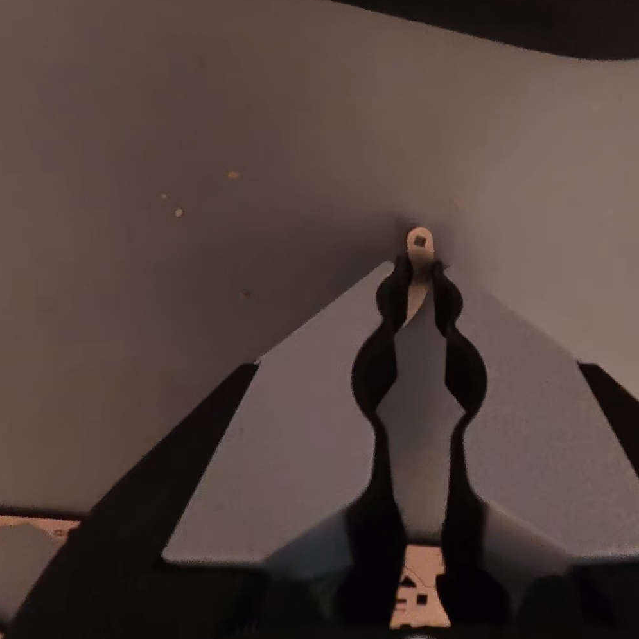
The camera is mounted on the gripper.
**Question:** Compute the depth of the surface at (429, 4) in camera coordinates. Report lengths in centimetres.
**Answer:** 14.0 centimetres.

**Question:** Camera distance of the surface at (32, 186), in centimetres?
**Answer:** 16.7 centimetres.

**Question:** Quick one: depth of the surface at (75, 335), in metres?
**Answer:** 0.168 metres.

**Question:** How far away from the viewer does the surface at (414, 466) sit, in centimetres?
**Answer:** 15.5 centimetres.

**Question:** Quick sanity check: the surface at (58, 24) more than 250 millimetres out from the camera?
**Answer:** No.

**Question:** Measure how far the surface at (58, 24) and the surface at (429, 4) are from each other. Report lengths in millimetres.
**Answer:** 105 millimetres.

